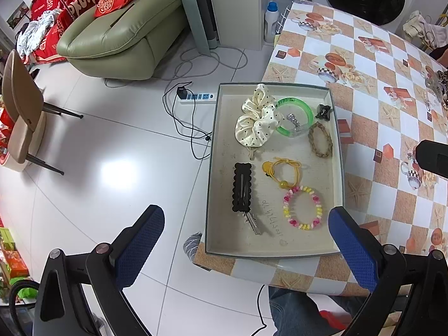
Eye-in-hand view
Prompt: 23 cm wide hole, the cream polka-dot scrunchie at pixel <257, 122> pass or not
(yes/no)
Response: Yes

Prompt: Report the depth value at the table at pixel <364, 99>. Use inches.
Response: 14 in

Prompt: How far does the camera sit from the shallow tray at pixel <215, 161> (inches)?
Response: 13 in

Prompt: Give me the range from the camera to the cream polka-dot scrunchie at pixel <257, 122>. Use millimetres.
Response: 304 mm

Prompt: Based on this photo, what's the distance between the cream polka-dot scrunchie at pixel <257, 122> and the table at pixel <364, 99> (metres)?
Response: 0.26 m

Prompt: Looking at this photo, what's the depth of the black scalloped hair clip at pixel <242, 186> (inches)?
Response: 12 in

